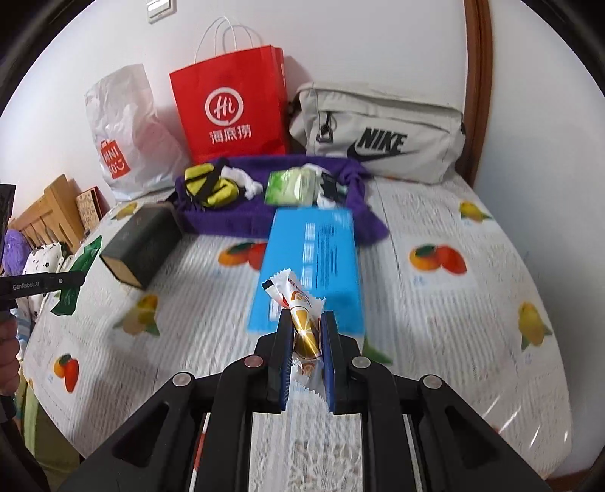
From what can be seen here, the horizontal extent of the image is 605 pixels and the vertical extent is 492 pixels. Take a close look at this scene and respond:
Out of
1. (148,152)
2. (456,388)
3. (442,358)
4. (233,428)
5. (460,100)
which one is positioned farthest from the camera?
(460,100)

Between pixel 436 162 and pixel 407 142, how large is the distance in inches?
2.89

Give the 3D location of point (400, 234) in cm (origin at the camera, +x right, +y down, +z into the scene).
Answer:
(13.0, -3.3, 30.7)

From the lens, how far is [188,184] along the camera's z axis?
1.149ft

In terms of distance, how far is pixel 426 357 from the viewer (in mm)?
185

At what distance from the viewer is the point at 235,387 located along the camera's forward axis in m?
0.060

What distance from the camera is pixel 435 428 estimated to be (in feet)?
0.138

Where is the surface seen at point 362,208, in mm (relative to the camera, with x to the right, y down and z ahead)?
(72, -64, 293)

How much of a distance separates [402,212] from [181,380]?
35.9cm

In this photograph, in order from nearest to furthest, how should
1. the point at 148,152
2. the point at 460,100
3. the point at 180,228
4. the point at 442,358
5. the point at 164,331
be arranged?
the point at 442,358 < the point at 164,331 < the point at 180,228 < the point at 148,152 < the point at 460,100

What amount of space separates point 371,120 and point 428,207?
0.188 metres

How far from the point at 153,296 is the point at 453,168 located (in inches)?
26.59

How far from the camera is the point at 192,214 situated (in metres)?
0.315

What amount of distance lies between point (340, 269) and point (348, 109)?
33.1cm

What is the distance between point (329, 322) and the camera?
0.103m

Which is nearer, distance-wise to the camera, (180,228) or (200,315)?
(200,315)

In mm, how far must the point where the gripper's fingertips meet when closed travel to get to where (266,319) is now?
49

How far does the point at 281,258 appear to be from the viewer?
20.7cm

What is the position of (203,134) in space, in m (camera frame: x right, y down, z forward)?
(-0.230, -0.273, 0.427)

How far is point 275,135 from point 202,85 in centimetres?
20.0

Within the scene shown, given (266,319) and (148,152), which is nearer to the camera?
(266,319)

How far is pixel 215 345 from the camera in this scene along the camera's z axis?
0.685 feet

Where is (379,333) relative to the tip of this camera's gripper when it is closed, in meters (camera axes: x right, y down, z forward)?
(0.069, 0.037, 0.081)

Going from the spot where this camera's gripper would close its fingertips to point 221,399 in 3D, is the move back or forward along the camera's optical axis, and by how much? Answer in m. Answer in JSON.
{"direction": "back", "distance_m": 0.075}

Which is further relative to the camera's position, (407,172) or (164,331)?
(407,172)

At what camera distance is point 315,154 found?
0.434 metres

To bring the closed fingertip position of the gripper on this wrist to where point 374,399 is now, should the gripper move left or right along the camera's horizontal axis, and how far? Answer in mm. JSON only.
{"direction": "right", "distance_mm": 18}
